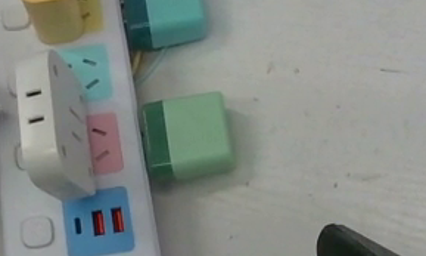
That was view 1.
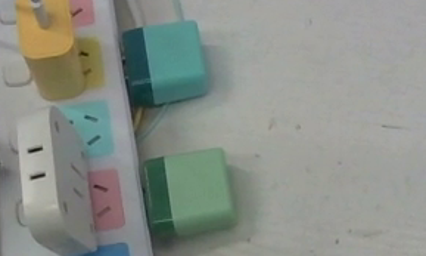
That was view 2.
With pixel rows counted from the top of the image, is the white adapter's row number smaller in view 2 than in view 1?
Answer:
no
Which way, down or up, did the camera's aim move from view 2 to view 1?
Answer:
down
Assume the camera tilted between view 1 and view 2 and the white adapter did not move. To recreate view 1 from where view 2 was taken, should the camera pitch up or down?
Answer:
down
